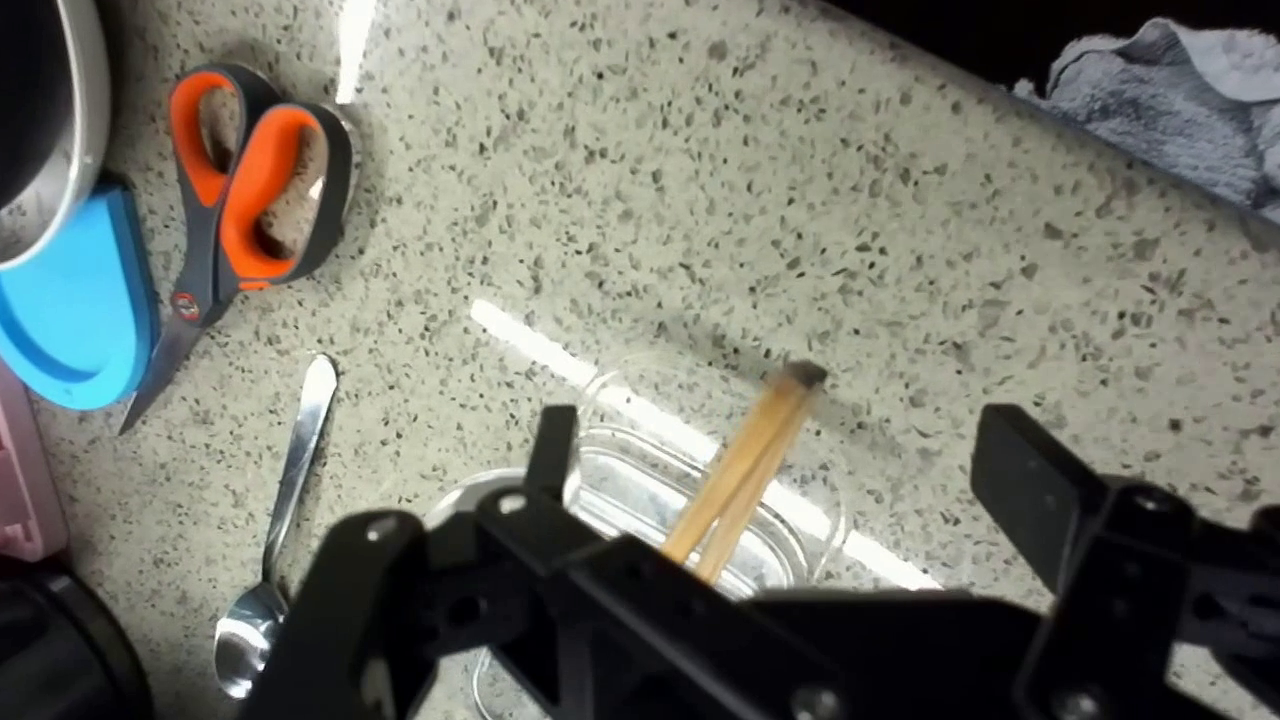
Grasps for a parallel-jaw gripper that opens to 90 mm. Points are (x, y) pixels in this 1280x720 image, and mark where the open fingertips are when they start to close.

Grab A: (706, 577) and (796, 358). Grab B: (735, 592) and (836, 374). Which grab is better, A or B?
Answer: A

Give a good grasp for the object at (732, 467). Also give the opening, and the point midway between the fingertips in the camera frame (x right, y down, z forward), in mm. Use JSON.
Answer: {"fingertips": [[689, 436], [800, 500]], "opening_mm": 39, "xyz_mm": [31, 33, 229]}

